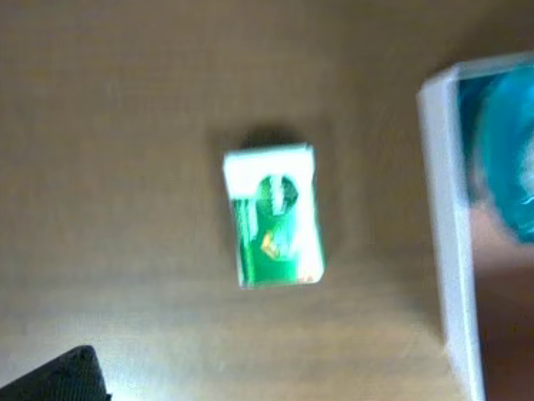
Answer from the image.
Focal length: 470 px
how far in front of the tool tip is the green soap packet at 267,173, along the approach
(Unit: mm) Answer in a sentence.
Only counting the approach direction, the green soap packet at 267,173 is forward of the fingertip plane by 206 mm.

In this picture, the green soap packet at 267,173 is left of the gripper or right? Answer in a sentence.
Relative to my fingers, the green soap packet at 267,173 is on my left.

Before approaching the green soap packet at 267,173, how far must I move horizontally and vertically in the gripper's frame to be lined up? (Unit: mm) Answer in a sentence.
It's 40 mm left and 41 mm down in the gripper's frame.

